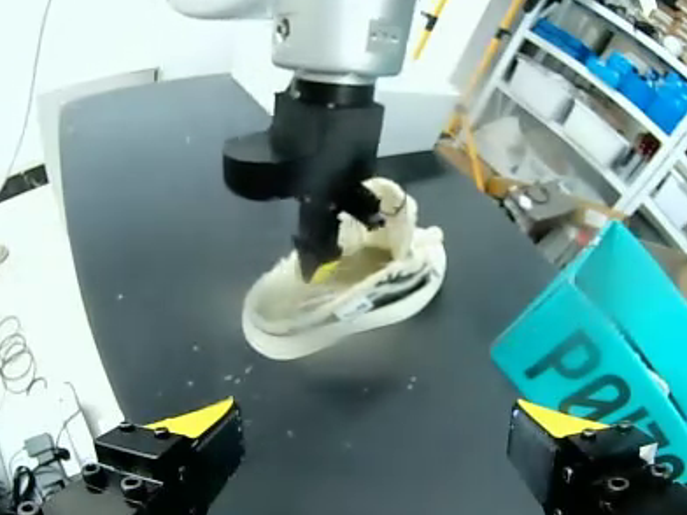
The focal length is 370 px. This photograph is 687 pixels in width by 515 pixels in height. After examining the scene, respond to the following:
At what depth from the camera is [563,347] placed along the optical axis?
0.338 metres

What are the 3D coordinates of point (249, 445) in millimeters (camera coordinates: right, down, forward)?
(-85, 161, 285)

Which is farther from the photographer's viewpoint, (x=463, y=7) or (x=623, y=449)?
(x=463, y=7)

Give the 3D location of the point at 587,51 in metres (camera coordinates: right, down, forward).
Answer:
(1.465, -1.324, 1.670)

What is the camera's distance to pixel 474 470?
1.039 feet

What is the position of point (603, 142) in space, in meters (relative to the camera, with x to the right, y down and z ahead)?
(1.475, -0.696, 1.682)

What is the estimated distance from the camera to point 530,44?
205.4 cm

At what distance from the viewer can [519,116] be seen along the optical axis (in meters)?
2.273

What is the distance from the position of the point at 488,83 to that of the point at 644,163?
1170 mm

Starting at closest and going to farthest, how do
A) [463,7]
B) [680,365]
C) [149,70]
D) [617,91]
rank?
[680,365]
[149,70]
[617,91]
[463,7]

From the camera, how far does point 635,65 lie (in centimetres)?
150.7

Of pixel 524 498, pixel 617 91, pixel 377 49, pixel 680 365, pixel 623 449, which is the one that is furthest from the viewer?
pixel 617 91

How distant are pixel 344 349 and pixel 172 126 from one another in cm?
46.4

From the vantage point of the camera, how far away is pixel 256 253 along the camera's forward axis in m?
0.431

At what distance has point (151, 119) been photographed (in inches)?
21.72

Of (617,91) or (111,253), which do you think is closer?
(111,253)

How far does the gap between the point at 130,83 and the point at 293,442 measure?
1184 mm

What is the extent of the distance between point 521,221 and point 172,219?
1716 mm

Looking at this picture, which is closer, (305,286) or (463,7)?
(305,286)

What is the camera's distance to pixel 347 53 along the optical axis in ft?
0.672

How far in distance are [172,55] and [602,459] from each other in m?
1.721

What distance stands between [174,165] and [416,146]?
44.9cm

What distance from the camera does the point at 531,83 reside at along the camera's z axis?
193.6 centimetres
